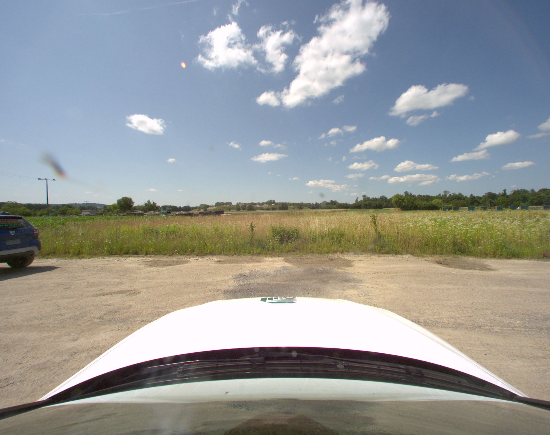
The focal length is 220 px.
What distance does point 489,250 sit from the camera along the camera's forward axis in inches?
282

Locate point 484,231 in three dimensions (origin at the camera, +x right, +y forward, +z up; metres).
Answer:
(7.82, 8.14, -0.50)

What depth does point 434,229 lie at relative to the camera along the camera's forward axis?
31.8ft

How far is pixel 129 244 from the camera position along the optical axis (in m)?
8.84

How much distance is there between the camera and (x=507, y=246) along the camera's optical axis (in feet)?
23.4

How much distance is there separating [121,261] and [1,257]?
8.44ft

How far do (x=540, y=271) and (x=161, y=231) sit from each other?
12445 millimetres

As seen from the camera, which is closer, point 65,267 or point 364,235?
point 65,267

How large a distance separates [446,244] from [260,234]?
7.31 metres

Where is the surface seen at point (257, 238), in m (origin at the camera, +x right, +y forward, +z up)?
(-0.78, 9.36, -0.91)

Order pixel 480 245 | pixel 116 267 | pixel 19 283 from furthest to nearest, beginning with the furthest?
pixel 480 245
pixel 116 267
pixel 19 283

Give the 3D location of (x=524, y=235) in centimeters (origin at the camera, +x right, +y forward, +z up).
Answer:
(870, 762, -62)

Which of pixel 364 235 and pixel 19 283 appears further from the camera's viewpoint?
pixel 364 235

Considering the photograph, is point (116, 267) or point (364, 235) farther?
point (364, 235)

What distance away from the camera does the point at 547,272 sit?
16.9 ft

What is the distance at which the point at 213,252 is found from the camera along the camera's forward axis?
8.31 meters

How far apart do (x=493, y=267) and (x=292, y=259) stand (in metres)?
5.45

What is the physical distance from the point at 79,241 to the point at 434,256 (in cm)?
1338

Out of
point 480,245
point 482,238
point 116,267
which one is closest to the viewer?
point 116,267

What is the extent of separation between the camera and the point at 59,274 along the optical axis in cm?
568

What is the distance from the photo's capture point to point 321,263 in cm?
666

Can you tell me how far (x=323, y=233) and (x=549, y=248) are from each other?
7.15m

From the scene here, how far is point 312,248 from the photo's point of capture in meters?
8.21
